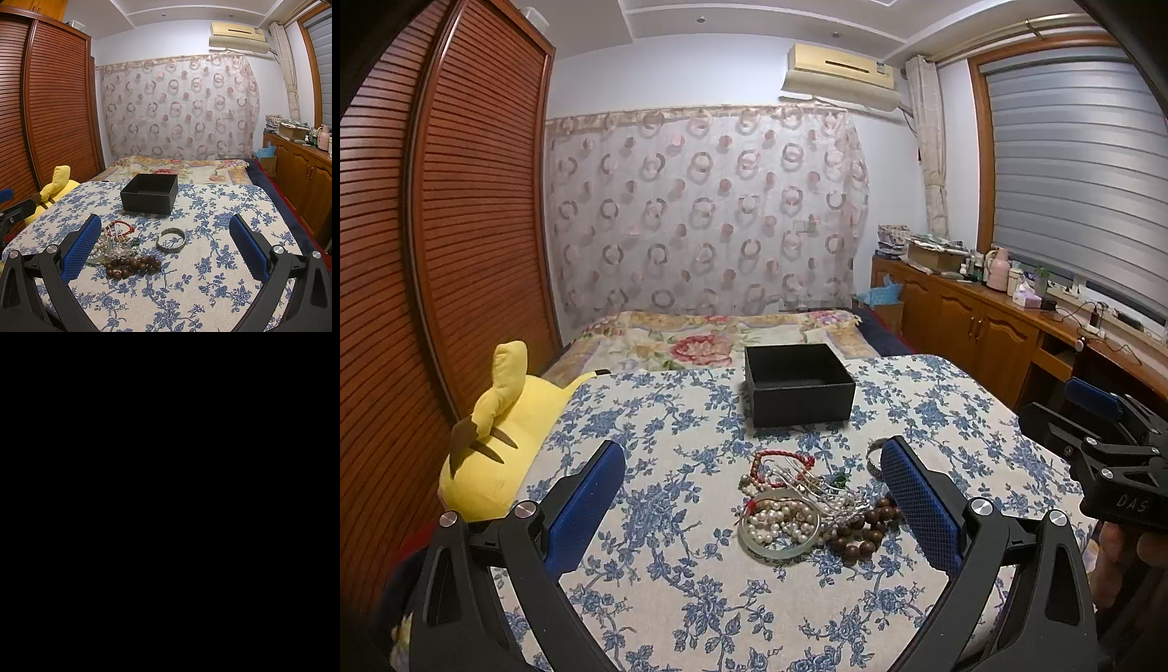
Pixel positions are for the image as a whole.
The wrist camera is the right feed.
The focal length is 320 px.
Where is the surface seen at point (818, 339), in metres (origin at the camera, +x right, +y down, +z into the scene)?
(0.280, -0.053, 1.352)

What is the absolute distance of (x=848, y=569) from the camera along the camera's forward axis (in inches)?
8.11

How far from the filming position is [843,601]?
179 mm

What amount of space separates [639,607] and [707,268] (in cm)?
213.2

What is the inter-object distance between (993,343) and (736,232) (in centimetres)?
171.8

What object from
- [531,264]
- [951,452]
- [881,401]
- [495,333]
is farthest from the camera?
[531,264]

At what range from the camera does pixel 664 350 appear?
1.253m

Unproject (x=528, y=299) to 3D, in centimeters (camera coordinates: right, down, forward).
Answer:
(-85.3, -19.9, 97.3)

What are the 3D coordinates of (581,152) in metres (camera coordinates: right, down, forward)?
(-1.183, -1.370, 1.631)

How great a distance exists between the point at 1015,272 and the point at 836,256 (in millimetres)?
1297

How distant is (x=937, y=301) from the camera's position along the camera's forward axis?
163.1 cm

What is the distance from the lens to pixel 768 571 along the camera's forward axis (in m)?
0.209

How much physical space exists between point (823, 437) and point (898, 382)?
199 millimetres

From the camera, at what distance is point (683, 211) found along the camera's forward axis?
195.5 cm

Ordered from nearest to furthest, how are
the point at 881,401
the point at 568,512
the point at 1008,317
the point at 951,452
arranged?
the point at 568,512, the point at 951,452, the point at 881,401, the point at 1008,317

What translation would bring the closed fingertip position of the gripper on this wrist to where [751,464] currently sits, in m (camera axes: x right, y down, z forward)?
(-0.003, 0.086, 0.198)

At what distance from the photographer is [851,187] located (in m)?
2.028

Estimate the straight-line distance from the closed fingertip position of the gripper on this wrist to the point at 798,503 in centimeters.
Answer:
16.7

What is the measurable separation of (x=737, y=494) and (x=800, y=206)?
7.017 feet

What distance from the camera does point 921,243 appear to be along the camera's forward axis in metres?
1.659

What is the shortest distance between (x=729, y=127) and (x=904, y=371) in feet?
6.684

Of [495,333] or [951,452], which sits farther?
[495,333]

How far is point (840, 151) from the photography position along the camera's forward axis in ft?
6.259

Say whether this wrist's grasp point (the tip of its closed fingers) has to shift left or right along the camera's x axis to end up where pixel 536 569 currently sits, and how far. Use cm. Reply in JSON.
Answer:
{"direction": "left", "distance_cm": 4.5}

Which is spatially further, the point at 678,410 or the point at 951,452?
the point at 678,410

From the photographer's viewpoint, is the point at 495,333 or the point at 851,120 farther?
the point at 851,120

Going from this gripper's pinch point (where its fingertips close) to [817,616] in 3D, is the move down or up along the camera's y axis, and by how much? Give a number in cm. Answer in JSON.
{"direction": "down", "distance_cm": 15.9}
